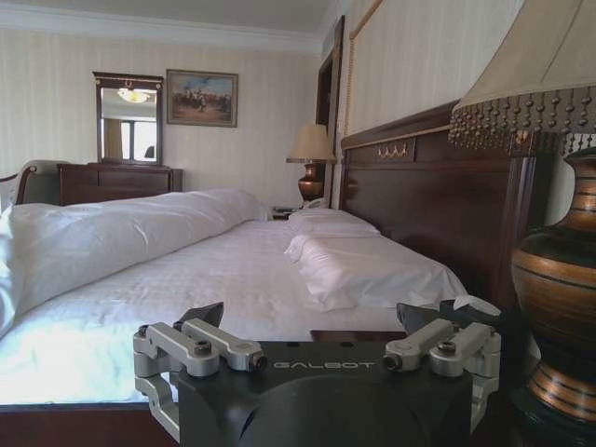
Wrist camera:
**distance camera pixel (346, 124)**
approx. 2864 mm

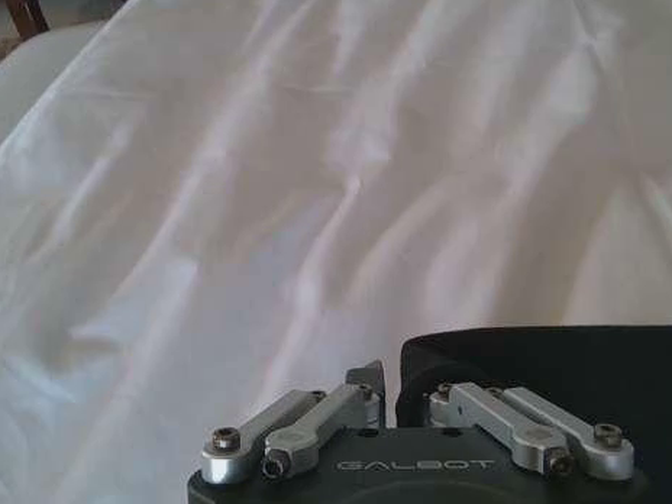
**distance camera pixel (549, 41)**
approx. 446 mm

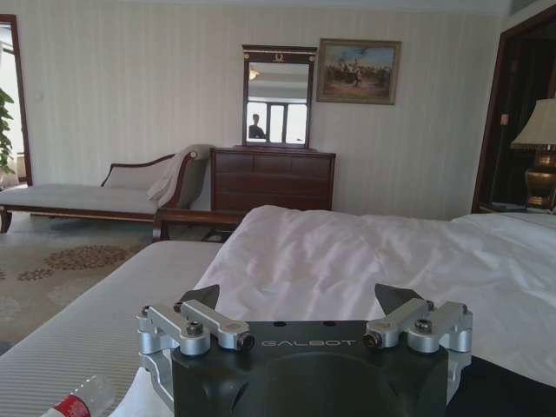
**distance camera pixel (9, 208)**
approx. 3103 mm

